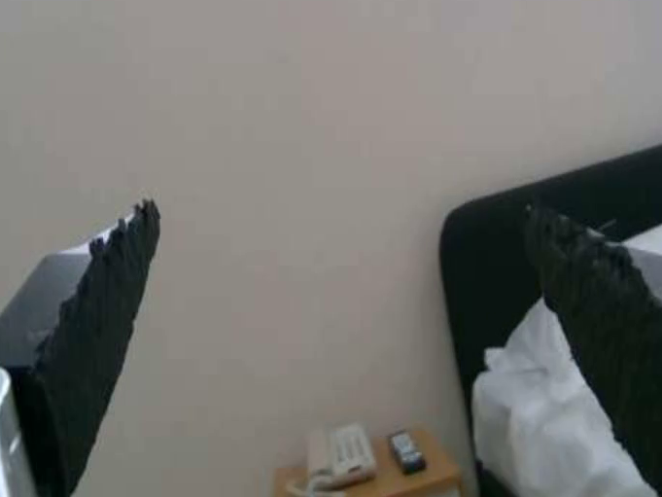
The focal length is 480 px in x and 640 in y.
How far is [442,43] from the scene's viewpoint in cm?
124.1

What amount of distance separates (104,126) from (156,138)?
139mm

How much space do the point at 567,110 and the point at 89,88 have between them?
1.258 m

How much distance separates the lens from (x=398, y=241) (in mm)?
1256

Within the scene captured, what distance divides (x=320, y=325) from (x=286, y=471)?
0.283 meters

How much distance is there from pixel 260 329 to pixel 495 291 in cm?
60.1

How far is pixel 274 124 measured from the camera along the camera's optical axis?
1.222 meters

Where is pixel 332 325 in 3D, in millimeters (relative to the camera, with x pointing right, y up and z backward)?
(2, -150, -1242)

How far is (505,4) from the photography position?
1.246 metres

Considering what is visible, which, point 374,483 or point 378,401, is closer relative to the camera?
point 374,483

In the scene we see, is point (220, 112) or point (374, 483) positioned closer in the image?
point (374, 483)

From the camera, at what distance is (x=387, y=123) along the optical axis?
4.086 feet

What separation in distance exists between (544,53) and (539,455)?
807mm

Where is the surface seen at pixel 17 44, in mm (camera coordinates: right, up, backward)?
(-814, 398, -1157)

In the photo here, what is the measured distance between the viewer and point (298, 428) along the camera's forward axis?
4.037 ft

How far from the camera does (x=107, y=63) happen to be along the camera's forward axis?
3.862 ft

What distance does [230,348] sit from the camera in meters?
1.222

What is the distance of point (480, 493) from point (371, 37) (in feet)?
3.035

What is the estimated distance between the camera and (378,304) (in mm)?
1252

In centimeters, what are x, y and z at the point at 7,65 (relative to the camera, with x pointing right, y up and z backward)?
(-84.5, 35.8, -116.1)

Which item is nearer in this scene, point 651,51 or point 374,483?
point 374,483
